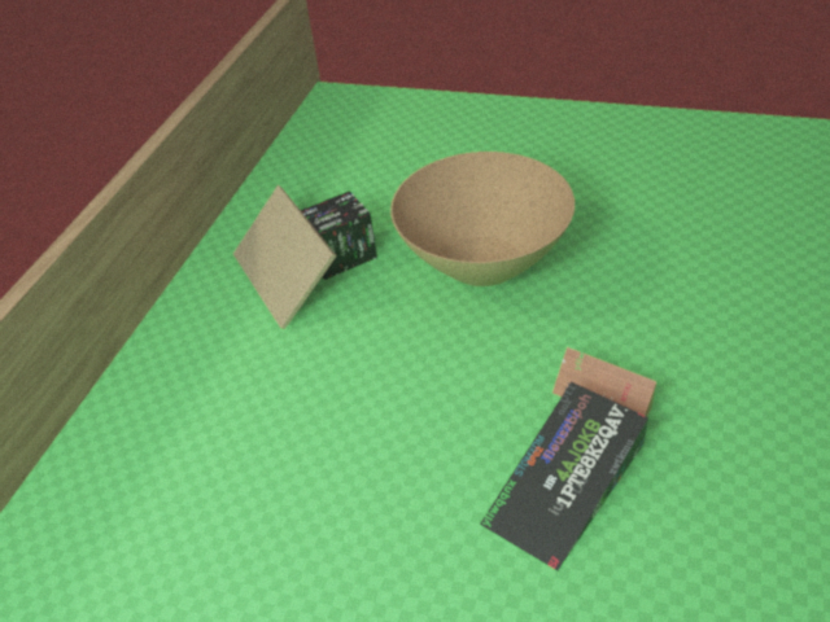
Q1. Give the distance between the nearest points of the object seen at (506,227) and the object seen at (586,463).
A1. 0.157 metres

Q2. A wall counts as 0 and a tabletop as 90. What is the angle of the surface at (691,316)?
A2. 90 degrees

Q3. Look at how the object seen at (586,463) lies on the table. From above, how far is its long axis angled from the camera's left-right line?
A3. 53 degrees

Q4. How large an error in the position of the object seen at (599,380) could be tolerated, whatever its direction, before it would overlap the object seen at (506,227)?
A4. 0.114 metres

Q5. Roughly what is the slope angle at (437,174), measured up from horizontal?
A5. 66 degrees

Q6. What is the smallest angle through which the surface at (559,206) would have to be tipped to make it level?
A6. 61 degrees

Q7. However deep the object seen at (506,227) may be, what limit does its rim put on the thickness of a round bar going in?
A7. 0.219 metres

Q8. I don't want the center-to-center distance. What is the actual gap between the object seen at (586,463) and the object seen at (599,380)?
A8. 0.009 metres

